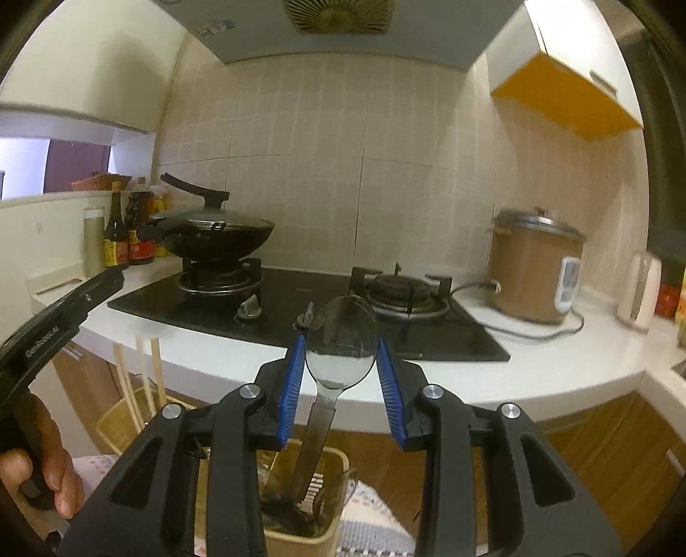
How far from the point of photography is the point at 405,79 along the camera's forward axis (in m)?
0.670

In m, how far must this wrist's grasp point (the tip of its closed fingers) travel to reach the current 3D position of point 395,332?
0.301

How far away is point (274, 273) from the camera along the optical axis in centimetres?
70.0

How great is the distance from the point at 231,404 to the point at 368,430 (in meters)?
0.247

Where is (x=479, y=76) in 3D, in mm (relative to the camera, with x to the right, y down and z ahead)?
(493, -724, 634)

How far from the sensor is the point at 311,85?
69.8 cm

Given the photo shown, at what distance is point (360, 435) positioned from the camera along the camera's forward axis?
28.9cm

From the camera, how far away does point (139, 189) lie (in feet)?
2.125

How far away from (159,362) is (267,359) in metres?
0.157

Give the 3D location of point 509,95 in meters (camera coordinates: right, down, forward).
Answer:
(0.584, -0.641, 0.612)

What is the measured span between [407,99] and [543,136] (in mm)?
543

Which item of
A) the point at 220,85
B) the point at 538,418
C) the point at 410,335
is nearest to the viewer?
the point at 538,418

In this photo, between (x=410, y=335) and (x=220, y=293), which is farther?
(x=220, y=293)

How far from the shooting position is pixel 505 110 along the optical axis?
657 millimetres

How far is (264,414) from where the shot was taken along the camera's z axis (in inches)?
2.81

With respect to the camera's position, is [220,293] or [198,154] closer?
[220,293]

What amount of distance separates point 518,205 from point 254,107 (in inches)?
38.04

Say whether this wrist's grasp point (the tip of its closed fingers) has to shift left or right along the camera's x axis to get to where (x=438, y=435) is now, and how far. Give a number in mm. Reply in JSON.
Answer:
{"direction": "right", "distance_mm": 25}

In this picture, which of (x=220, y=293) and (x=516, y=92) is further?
(x=516, y=92)

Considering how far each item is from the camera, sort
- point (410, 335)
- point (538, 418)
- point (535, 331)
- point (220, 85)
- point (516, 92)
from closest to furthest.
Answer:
point (538, 418)
point (410, 335)
point (535, 331)
point (516, 92)
point (220, 85)

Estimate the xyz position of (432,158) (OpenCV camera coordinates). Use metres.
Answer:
(0.286, -0.380, 0.733)

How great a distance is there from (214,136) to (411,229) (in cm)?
75.5

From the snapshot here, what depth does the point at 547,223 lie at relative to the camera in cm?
43.4

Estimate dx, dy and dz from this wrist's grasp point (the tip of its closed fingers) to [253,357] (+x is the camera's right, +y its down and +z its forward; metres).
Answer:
(-0.114, 0.064, 0.184)

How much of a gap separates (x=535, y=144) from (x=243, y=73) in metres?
1.090

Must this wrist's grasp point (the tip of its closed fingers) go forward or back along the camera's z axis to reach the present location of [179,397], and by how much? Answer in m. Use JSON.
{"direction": "forward", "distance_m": 0.154}

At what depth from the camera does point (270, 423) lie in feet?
0.224
